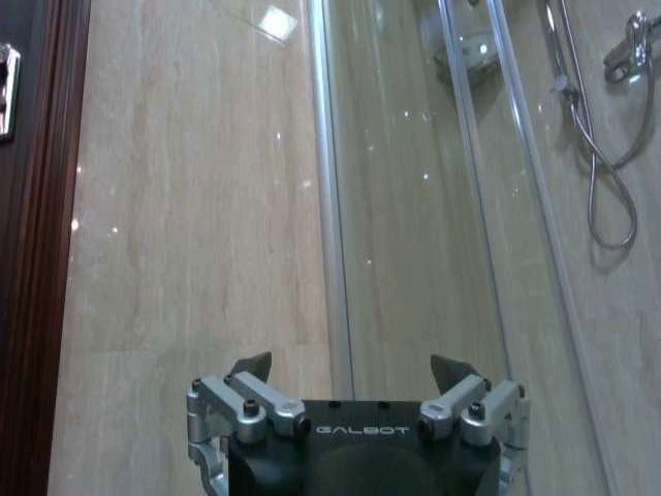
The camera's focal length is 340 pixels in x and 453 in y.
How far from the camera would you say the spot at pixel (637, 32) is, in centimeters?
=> 101.1 cm
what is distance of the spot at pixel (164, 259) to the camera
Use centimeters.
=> 60.3 cm
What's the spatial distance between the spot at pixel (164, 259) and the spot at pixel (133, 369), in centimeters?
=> 14.8 cm
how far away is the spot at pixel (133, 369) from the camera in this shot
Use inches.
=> 21.2 in
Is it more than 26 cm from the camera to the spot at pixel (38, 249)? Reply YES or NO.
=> YES
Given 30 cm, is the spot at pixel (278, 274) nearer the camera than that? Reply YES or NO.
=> NO
